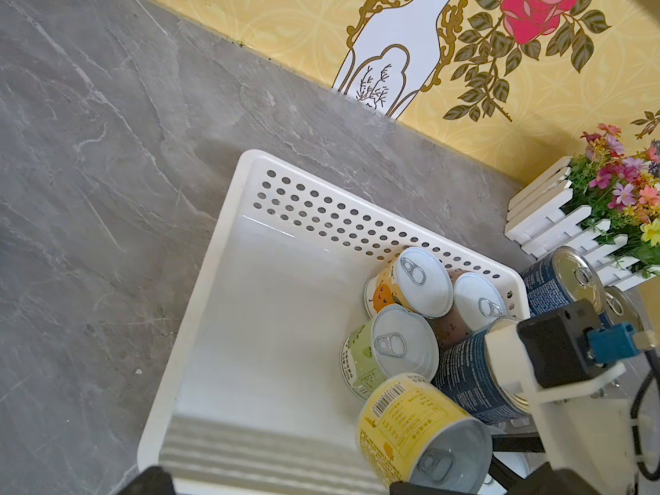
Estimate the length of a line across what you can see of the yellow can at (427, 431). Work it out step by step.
Physical size: about 9.2 cm
Edge pixels: (358, 427), (491, 436)
Size in the image = sqrt((491 - 358)^2 + (436 - 427)^2) = 133 px
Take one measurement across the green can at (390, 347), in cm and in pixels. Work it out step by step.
Physical size: about 9.3 cm
Edge pixels: (341, 362), (434, 335)
Size in the image = sqrt((434 - 341)^2 + (362 - 335)^2) = 97 px
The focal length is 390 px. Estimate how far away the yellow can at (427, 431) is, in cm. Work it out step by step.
Depth = focal length * physical size / size in the image = 390 * 9.2 / 133 = 27.0 cm
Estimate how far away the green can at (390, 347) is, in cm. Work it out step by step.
Depth = focal length * physical size / size in the image = 390 * 9.3 / 97 = 37.4 cm
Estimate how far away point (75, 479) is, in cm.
26.1
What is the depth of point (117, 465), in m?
0.27
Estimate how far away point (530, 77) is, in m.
0.60
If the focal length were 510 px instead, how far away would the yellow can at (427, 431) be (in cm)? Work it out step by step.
Depth = focal length * physical size / size in the image = 510 * 9.2 / 133 = 35.3 cm
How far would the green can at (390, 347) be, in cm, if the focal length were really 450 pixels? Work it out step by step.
Depth = focal length * physical size / size in the image = 450 * 9.3 / 97 = 43.1 cm
